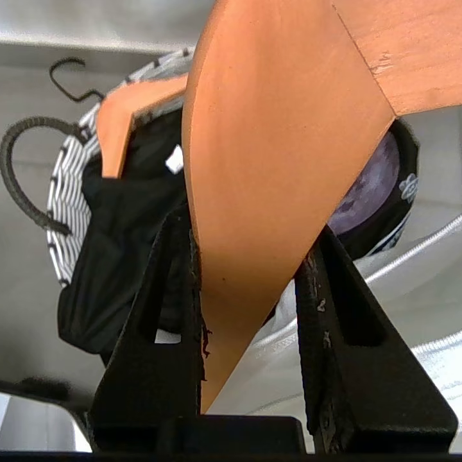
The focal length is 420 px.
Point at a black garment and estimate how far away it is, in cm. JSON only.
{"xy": [133, 201], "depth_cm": 43.8}
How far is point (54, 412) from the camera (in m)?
0.462
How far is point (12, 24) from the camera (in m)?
0.839
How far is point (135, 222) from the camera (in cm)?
42.8
